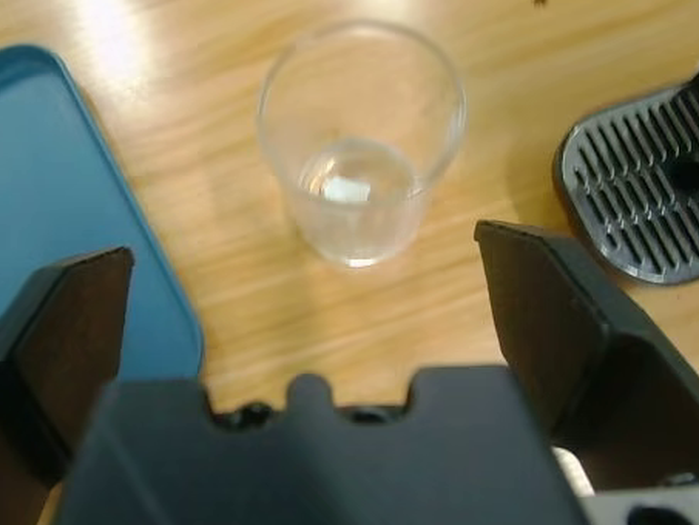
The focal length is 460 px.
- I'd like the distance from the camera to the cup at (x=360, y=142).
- Around 25.0 cm.
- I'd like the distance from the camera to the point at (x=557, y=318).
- Around 9.1 cm.
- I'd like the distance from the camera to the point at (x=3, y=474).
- Around 6.8 cm.
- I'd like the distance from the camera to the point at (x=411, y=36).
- Around 16.6 cm.
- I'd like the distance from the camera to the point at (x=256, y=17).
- Around 27.3 cm.
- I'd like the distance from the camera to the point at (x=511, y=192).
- Around 24.1 cm.
